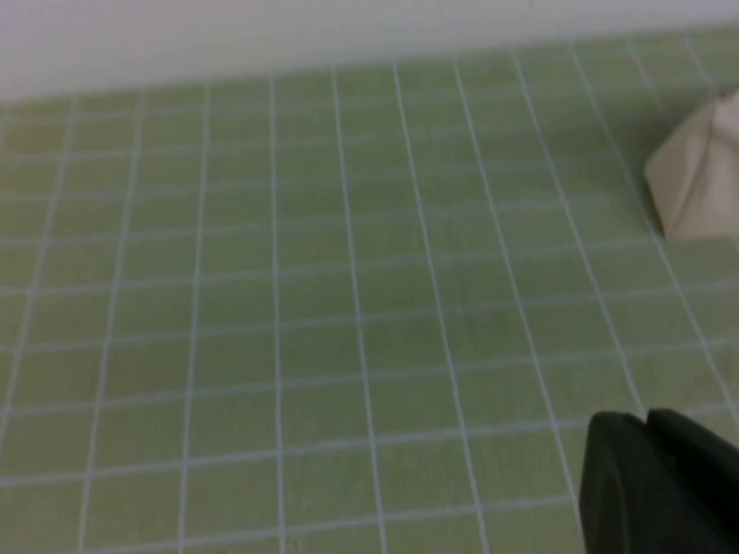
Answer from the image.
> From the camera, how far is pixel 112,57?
0.547m
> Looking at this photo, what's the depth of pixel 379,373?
0.395m
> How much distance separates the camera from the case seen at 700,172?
0.399m
